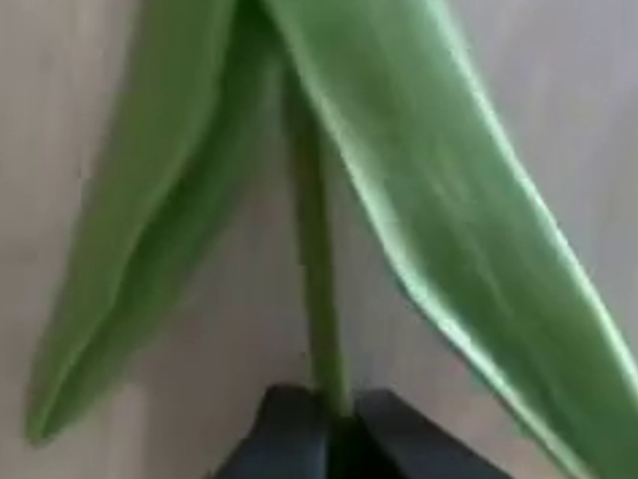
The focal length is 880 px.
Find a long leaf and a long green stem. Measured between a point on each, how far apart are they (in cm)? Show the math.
Long leaf: at (479, 253), depth ≈ 9.5 cm
Long green stem: at (312, 204), depth ≈ 10.0 cm
Offset in the image plane ≈ 1.9 cm
Depth offset = 10.0 − 9.5 = 0.5 cm
Total distance = √(offset in the image plane² + depth offset²) = √(1.9² + 0.5²) = 2.0 cm
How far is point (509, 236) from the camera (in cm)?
9.5
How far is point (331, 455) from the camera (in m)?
0.09
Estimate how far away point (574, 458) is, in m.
0.10
